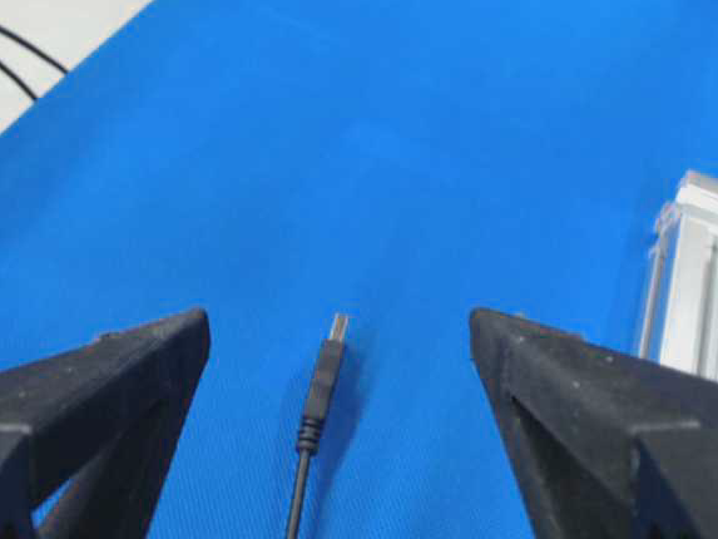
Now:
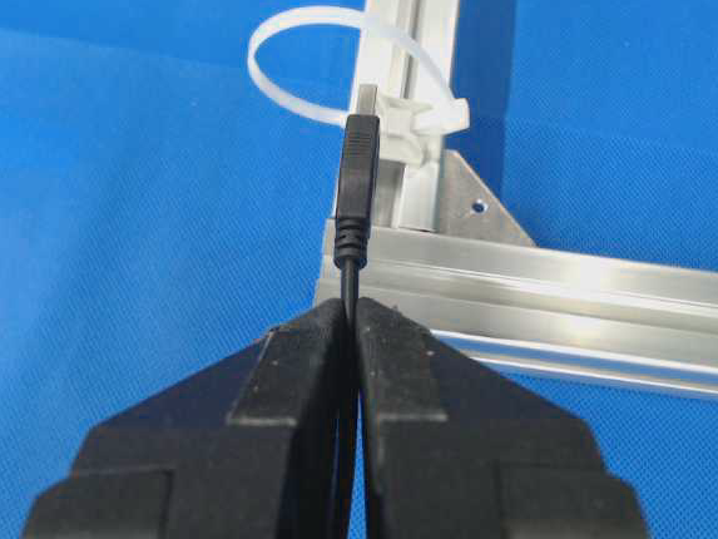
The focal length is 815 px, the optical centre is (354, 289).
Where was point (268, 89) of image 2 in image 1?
out of view
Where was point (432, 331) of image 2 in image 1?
out of view
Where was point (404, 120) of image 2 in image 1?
out of view
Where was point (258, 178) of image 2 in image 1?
out of view
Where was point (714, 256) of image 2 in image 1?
out of view
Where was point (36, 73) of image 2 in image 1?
out of view
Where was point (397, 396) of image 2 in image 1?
on the gripper
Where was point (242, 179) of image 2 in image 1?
out of view
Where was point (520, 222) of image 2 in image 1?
out of view
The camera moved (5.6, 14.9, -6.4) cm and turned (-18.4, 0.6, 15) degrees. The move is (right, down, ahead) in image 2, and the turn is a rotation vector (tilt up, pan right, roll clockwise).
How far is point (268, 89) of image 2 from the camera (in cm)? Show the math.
Same point in image 1: out of view, so can't triangulate
Depth ≈ 21.1 cm
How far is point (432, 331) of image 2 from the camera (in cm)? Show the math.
Same point in image 1: out of view, so can't triangulate
Depth ≈ 21.5 cm
